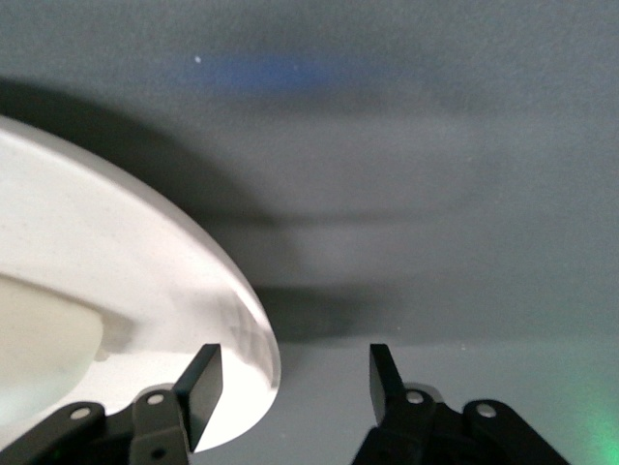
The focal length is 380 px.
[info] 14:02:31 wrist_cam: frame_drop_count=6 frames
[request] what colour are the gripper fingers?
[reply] the gripper fingers are black.
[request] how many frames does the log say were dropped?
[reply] the log says 6 frames were dropped.
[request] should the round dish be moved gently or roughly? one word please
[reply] gently
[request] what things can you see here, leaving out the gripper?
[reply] a white plate, a pale rounded thing, a grey surface
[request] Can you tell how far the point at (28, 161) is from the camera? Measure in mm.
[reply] 98 mm
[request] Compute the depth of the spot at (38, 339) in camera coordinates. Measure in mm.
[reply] 140 mm
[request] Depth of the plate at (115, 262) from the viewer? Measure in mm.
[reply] 134 mm
